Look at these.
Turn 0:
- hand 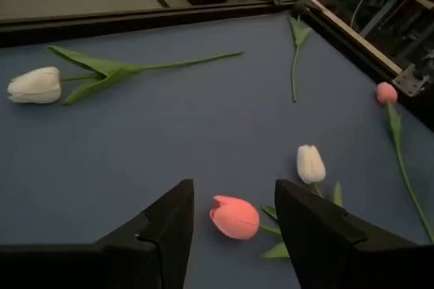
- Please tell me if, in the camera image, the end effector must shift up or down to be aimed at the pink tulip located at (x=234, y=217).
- Down
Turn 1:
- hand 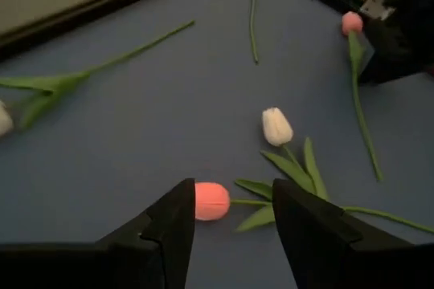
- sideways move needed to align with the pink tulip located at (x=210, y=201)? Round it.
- Left: 1 cm
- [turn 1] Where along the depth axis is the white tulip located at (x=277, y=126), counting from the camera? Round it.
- Roughly 30 cm
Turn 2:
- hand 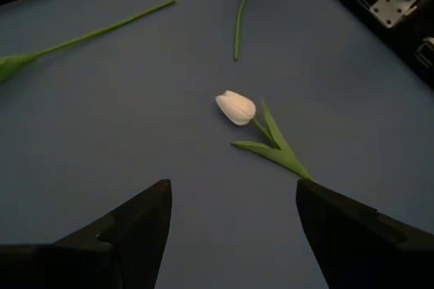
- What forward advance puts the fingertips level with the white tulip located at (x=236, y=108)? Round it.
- Roughly 20 cm
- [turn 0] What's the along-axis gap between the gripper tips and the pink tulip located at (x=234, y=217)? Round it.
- Roughly 9 cm
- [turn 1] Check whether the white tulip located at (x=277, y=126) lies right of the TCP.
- Yep
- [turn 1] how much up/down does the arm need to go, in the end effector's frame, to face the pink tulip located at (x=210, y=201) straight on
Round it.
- Down: 7 cm
